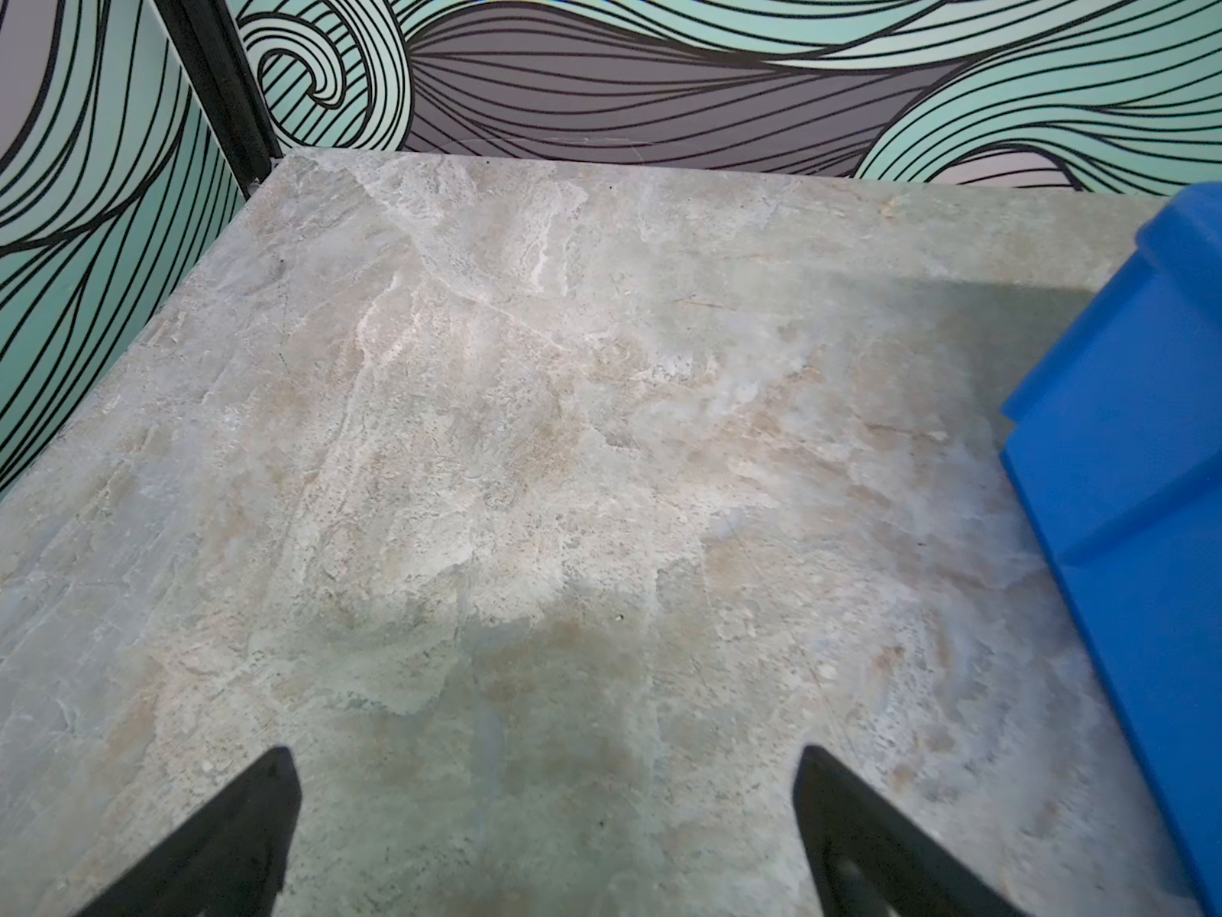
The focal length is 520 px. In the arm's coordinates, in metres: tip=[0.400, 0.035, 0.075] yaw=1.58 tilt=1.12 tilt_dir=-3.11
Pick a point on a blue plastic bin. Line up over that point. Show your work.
Blue plastic bin: at (1146, 456)
Where the gripper would land: (549, 814)
Gap right in the image ≈ 0.175 m
Gap up in the image ≈ 0.075 m
Image right, in the arm's axes = (cos(yaw), sin(yaw)) = (cos(1.58), sin(1.58)) = (-0.009, 1.000)
Image up, in the arm's axes = (-sin(yaw), cos(yaw)) = (-1.000, -0.009)
Move = gap right * image right + gap up * image up = 0.175 * (-0.009, 1.000) + 0.075 * (-1.000, -0.009) = (-0.077, 0.174) m
Target = tip + move = (0.400, 0.035) + (-0.077, 0.174) = (0.323, 0.209) m
Distance to move = sqrt((-0.077)^2 + 0.174^2) = 0.190 m
Lined up before the move (within 0.02 m)? 0.190 >= 0.02, so no
